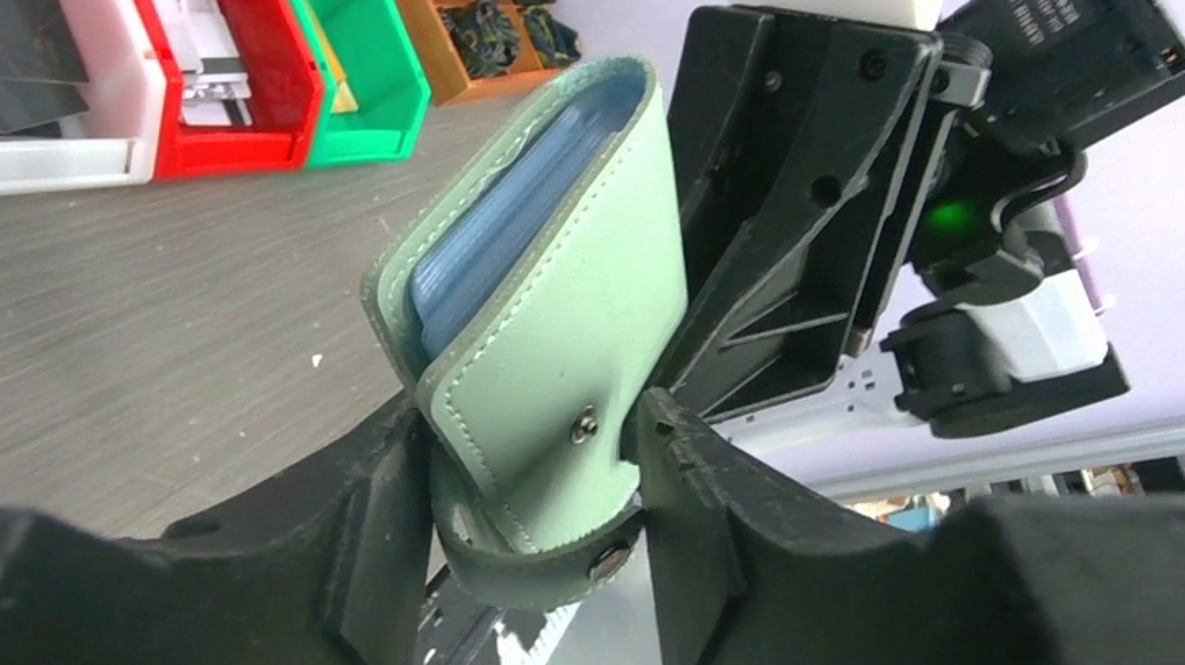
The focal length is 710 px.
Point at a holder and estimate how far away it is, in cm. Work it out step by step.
Position in the image: (559, 284)
Edges: (506, 126), (564, 604)
Size in pixels = √((564 - 506)² + (604 - 126)²) = 482 px
Actual size ≈ 8.2 cm
Distance from the camera = focal length × actual size / size in pixels = 710 × 8.2 / 482 = 12.1 cm
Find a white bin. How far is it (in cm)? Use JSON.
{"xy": [2, 169], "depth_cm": 35.6}
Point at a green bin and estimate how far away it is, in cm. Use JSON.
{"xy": [371, 104], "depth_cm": 62.7}
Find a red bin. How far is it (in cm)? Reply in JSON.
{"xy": [223, 153], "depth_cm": 46.5}
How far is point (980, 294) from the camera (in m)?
0.30
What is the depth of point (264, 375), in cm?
48.5
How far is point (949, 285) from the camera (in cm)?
29.6
